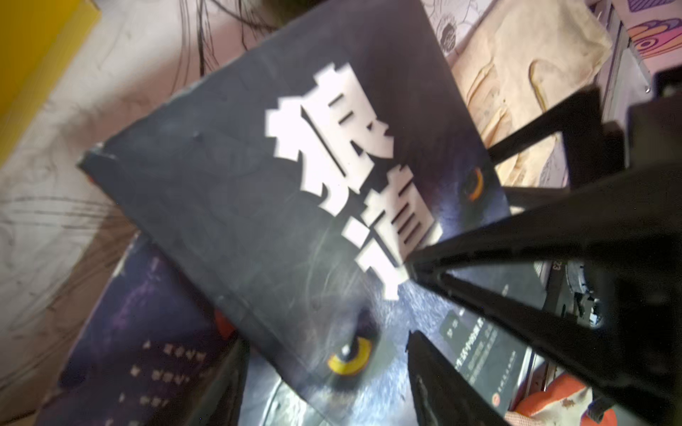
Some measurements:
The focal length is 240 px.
Question: If we only count the gripper's forward direction, how far is the beige cloth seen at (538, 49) from the fingertips? Use cm.
Answer: 20.5cm

Question: Estimate the sideways and vertical offset of the beige cloth from the gripper's line of sight. Use cm.
Answer: right 20.0cm, up 11.2cm

